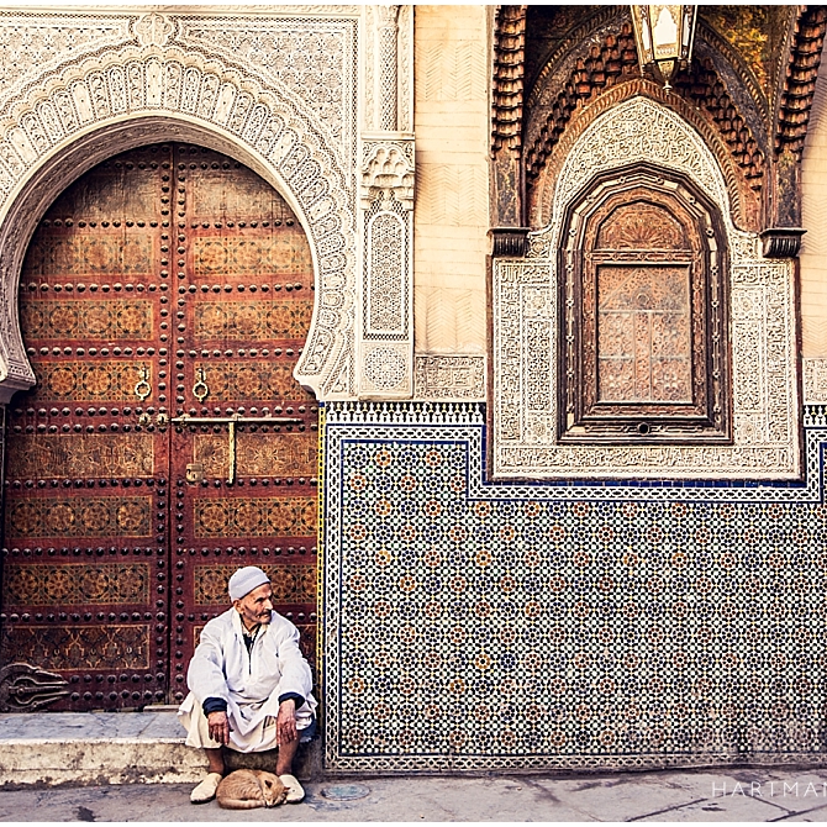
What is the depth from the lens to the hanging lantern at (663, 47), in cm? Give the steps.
Edge pixels: (666, 4), (666, 90)
Physical size across the view ~ 35.4 cm
Apparent size = 90 - 4 = 86 px
Focal length ~ 1040 px
Depth = focal length * physical size / apparent size = 1040 * 35.4 / 86 = 428.1 cm
